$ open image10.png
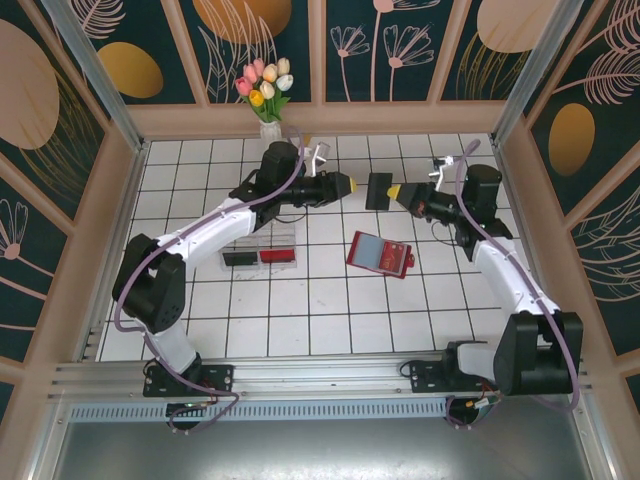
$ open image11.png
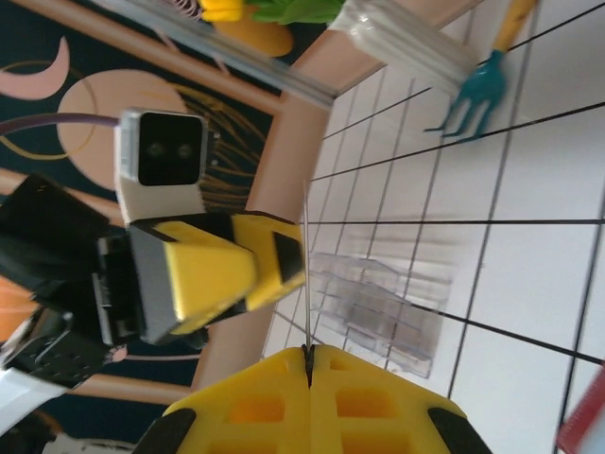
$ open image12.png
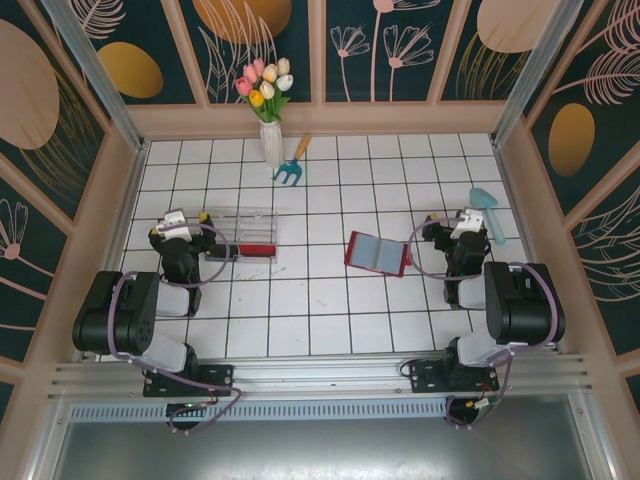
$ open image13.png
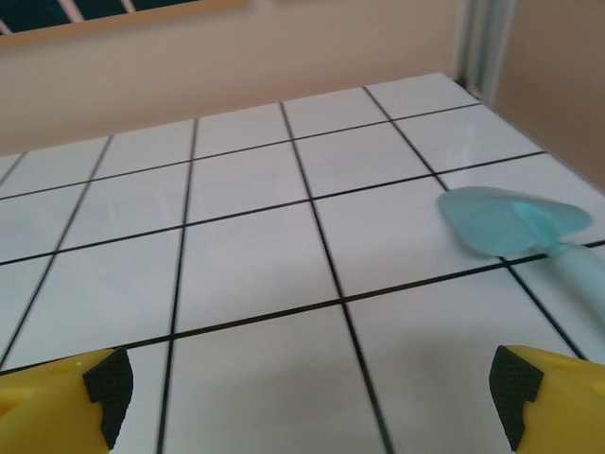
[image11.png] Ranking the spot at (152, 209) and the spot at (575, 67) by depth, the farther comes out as the spot at (575, 67).
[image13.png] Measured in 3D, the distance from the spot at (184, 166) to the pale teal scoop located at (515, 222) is 27.8 cm.
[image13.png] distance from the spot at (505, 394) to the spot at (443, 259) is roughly 14.8 cm
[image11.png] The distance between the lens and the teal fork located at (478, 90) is 42.3 cm.
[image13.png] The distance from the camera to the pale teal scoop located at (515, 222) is 21.4 cm.
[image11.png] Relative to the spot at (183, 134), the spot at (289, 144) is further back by 68.1 cm.
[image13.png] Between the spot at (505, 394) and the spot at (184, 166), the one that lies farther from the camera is the spot at (184, 166).
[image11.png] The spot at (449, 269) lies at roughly 39.8 cm from the camera.
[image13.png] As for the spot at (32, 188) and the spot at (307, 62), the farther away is the spot at (307, 62).
